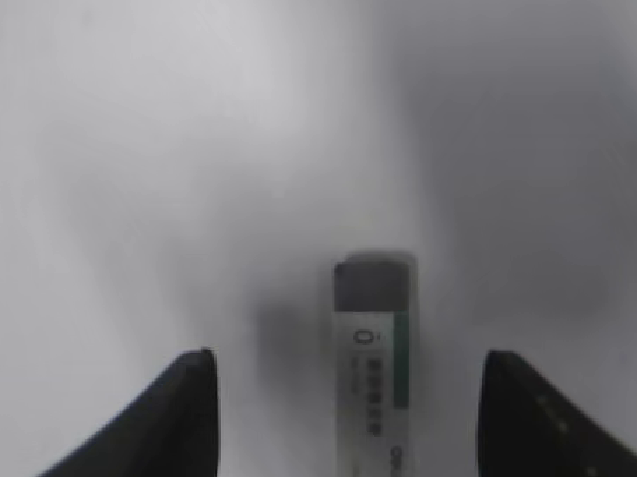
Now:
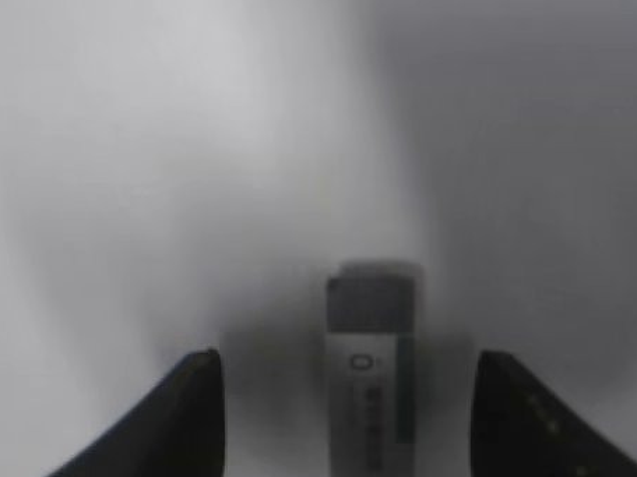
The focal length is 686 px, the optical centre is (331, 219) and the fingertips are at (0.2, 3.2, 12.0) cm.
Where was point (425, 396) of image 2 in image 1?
[418, 371]
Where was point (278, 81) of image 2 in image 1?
[299, 90]
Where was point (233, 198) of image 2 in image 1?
[256, 192]
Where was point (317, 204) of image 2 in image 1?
[327, 199]
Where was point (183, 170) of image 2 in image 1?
[213, 166]
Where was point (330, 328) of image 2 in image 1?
[337, 307]
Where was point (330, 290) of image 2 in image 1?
[337, 274]
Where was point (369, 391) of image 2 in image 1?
[370, 362]
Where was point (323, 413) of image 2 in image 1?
[330, 381]
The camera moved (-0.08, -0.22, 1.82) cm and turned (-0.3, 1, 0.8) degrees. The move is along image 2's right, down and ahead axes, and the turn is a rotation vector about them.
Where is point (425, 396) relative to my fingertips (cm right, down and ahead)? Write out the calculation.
Match in image 1: (418, 371)
Lens distortion: small
Corrected for the turn = (418, 371) rotated by (0.3, -1, -0.8) degrees = (408, 366)
Parallax in y = 366 − 396 = -30 px
Pixels from centre = 366 − 219 = 147 px
Depth = (focal length × move down − pixels from centre × move ahead) ÷ parallax = (686 × (-0.22) − 147 × 1.82) ÷ (-30) = (-150.92 − 267.54) ÷ (-30) = -418.46 ÷ (-30) = 13.9 cm
Right of the camera = (x − centre x) × depth ÷ focal length = (425 − 331) × 13.9 ÷ 686 = 1.9 cm
Down from the camera = (y − centre y) × depth ÷ focal length = (396 − 219) × 13.9 ÷ 686 = 3.6 cm
From the fingertips = (right, down, depth) − fingertips = (1.9, 3.6, 13.9) − (0.2, 3.2, 12.0) = (1.7, 0.4, 1.9) cm
Is that point where the fingertips would close? no
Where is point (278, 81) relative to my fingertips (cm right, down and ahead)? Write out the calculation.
Match in image 1: (299, 90)
Lens distortion: small
Corrected for the turn = (299, 90) rotated by (0.3, -1, -0.8) degrees = (285, 87)
Parallax in x = 285 − 278 = 7 px, too small to triangulate
Depth by eye ≈ 11.6 cm
Right of the camera = (x − centre x) × depth ÷ focal length = (278 − 331) × 11.6 ÷ 686 = -0.9 cm
Down from the camera = (y − centre y) × depth ÷ focal length = (81 − 219) × 11.6 ÷ 686 = -2.3 cm
From the fingertips = (right, down, depth) − fingertips = (-0.9, -2.3, 11.6) − (0.2, 3.2, 12.0) = (-1.1, -5.5, -0.4) cm
Is that point where the fingertips would close? no
